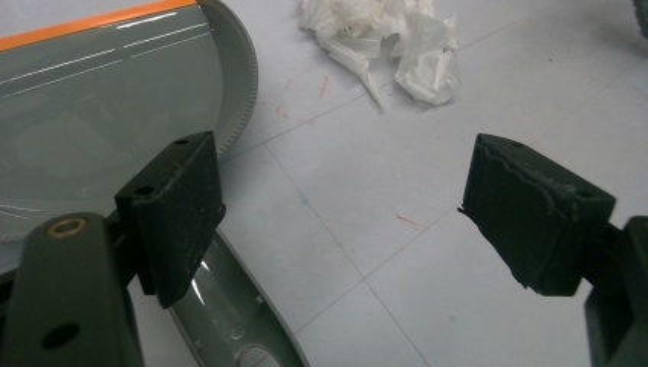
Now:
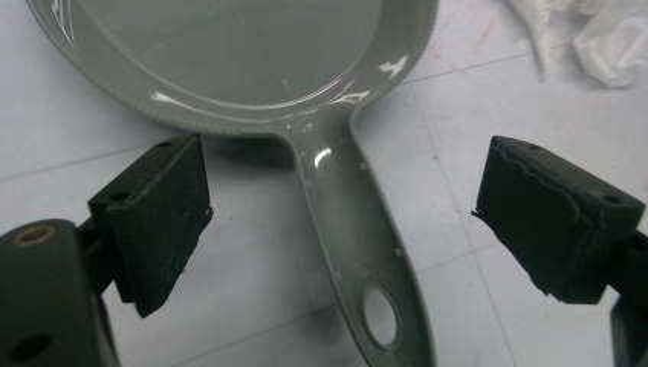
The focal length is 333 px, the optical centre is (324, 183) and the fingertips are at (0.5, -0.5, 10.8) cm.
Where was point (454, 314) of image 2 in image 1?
[363, 348]
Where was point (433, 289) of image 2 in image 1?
[335, 330]
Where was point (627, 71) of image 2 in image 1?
[442, 89]
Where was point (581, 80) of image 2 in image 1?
[414, 104]
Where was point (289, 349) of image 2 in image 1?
out of view
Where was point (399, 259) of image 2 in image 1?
[265, 306]
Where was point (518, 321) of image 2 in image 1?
[429, 334]
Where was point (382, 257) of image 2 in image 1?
[254, 312]
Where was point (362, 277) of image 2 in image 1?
[236, 339]
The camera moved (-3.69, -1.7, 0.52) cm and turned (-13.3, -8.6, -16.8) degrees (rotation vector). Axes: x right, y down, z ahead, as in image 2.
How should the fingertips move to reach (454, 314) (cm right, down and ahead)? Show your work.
In image 1: (363, 348)
Lens distortion: small
Corrected for the turn = (363, 348) rotated by (13.3, 8.6, 16.8) degrees = (373, 274)
Disparity in x = 373 − 454 = -81 px
Pixels from centre = 373 − 324 = 49 px
Depth = (focal length × move right − pixels from centre × move ahead) ÷ disparity = (333 × (-3.69) − 49 × 0.52) ÷ (-81) = (-1228.77 − 25.48) ÷ (-81) = -1254.25 ÷ (-81) = 15.5 cm
Right of the camera = (x − centre x) × depth ÷ focal length = (454 − 324) × 15.5 ÷ 333 = 6.1 cm
Down from the camera = (y − centre y) × depth ÷ focal length = (314 − 183) × 15.5 ÷ 333 = 6.1 cm
From the fingertips = (right, down, depth) − fingertips = (6.1, 6.1, 15.5) − (0.5, -0.5, 10.8) = (5.6, 6.6, 4.7) cm
Between the fingers? no
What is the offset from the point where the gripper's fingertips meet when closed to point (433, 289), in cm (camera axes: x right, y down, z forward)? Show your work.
In image 1: (335, 330)
Lens distortion: small
Corrected for the turn = (335, 330) rotated by (13.3, 8.6, 16.8) degrees = (353, 251)
Disparity in x = 353 − 433 = -80 px
Pixels from centre = 353 − 324 = 29 px
Depth = (focal length × move right − pixels from centre × move ahead) ÷ disparity = (333 × (-3.69) − 29 × 0.52) ÷ (-80) = (-1228.77 − 15.08) ÷ (-80) = -1243.85 ÷ (-80) = 15.5 cm
Right of the camera = (x − centre x) × depth ÷ focal length = (433 − 324) × 15.5 ÷ 333 = 5.1 cm
Down from the camera = (y − centre y) × depth ÷ focal length = (289 − 183) × 15.5 ÷ 333 = 4.9 cm
From the fingertips = (right, down, depth) − fingertips = (5.1, 4.9, 15.5) − (0.5, -0.5, 10.8) = (4.6, 5.4, 4.7) cm
Between the fingers? no
